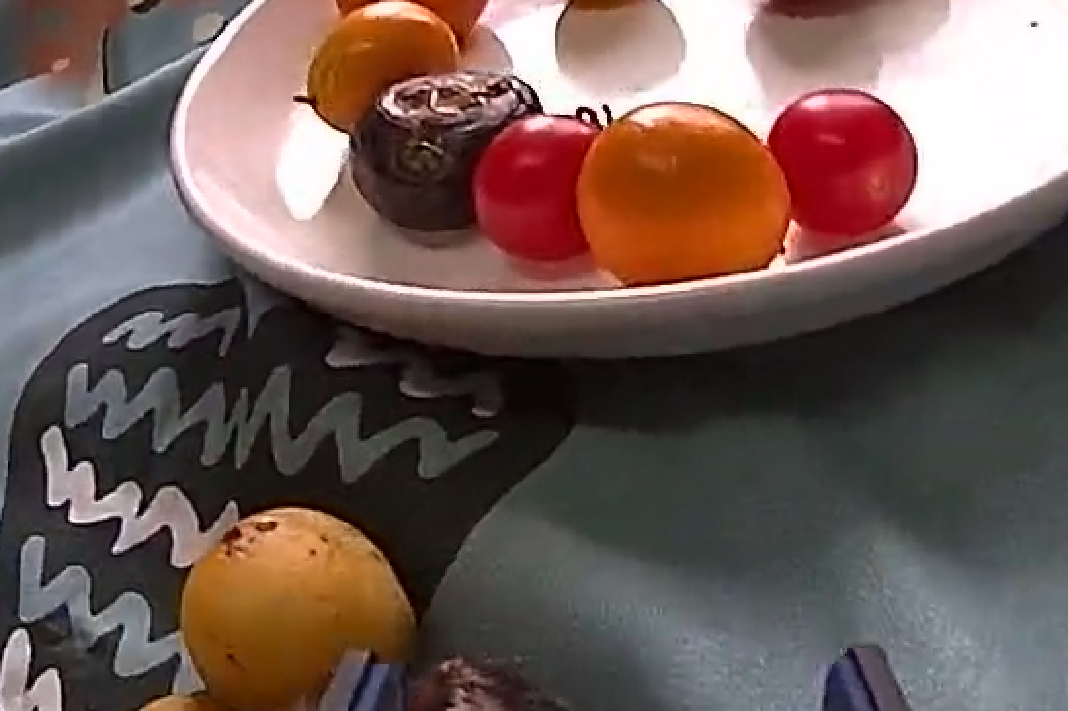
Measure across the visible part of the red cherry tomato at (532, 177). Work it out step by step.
Real span ≈ 3.0 cm
Opposite edges: (526, 262), (538, 116)
Apparent span = √((538 − 526)² + (262 − 116)²) = 146 px
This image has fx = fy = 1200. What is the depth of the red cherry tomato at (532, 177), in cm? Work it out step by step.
Depth = focal length × real span / apparent span = 1200 × 3.0 / 146 = 24.7 cm
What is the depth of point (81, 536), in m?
0.235
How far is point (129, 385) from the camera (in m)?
0.256
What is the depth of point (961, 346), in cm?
21.3
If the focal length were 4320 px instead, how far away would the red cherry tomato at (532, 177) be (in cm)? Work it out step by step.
Depth = focal length × real span / apparent span = 4320 × 3.0 / 146 = 88.8 cm
